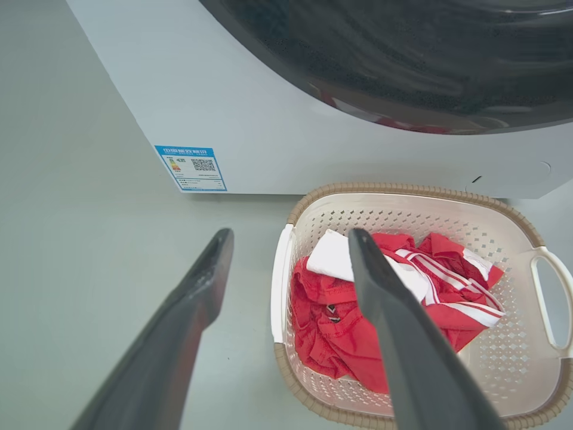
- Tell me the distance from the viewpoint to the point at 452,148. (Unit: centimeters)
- 35.3 centimeters
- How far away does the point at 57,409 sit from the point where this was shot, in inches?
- 13.9 inches
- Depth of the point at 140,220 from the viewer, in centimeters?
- 47.4 centimeters
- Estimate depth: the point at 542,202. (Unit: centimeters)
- 54.6 centimeters
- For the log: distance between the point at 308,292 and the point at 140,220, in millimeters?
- 302 millimeters
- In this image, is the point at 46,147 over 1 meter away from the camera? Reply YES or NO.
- NO
